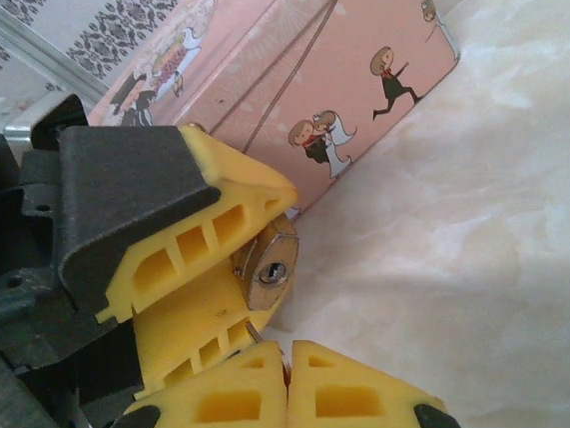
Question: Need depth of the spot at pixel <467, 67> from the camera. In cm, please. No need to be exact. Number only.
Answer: 19

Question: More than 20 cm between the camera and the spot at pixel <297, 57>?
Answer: No

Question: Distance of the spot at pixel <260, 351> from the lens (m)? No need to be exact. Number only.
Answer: 0.08

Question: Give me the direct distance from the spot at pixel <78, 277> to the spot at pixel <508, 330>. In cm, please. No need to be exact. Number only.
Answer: 12

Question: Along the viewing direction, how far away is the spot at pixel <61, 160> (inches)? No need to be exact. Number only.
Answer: 4

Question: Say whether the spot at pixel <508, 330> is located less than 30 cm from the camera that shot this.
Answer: Yes

